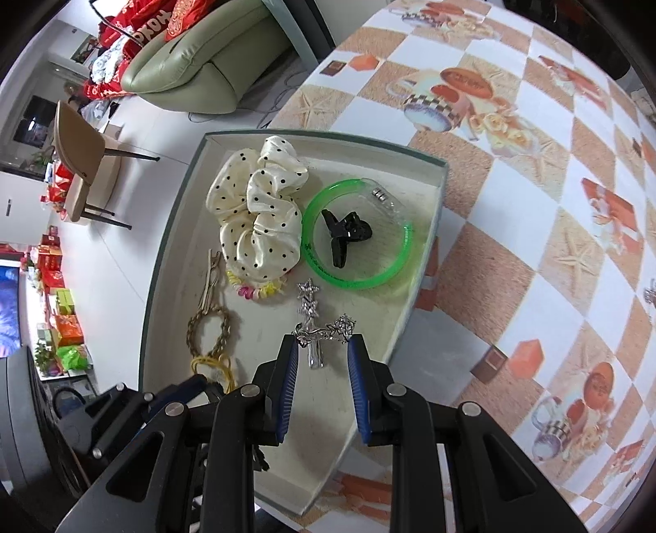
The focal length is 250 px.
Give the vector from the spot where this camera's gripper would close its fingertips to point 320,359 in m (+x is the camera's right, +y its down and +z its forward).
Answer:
(-0.002, 0.021, 0.049)

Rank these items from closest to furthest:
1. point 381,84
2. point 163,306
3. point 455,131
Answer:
1. point 455,131
2. point 381,84
3. point 163,306

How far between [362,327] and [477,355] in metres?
0.088

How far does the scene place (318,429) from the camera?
0.179 metres

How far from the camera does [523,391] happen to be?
0.132 metres

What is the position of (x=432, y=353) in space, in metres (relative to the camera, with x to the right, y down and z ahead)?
(0.078, 0.052, 0.160)

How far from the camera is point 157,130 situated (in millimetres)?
1232

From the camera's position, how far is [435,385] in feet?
0.518

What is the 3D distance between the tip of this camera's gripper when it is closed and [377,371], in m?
0.042

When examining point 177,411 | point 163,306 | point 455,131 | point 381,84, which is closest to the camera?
point 177,411

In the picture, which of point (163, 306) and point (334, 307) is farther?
point (163, 306)

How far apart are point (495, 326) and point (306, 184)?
18.0cm

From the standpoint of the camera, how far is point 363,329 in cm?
17.3

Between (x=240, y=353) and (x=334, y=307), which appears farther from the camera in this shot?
(x=240, y=353)

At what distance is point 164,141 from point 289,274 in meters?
1.628

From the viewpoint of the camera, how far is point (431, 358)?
0.527ft

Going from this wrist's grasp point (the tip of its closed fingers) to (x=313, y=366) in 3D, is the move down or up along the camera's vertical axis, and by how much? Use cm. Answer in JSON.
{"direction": "down", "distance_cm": 2.7}

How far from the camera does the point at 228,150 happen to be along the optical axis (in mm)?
223

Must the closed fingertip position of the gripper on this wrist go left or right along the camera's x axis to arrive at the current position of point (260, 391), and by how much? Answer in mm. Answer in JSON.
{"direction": "left", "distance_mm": 22}

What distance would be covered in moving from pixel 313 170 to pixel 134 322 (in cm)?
147.6

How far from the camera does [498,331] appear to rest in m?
0.145

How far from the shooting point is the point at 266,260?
0.541 feet

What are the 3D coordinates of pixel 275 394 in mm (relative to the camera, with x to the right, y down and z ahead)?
(-16, 39, 79)

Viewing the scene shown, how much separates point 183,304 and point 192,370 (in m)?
0.069

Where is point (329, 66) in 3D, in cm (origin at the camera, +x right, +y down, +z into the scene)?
(0.8, -22.9, 19.9)

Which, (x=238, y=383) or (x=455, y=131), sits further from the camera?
(x=238, y=383)

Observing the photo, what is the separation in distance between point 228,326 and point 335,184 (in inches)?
5.66
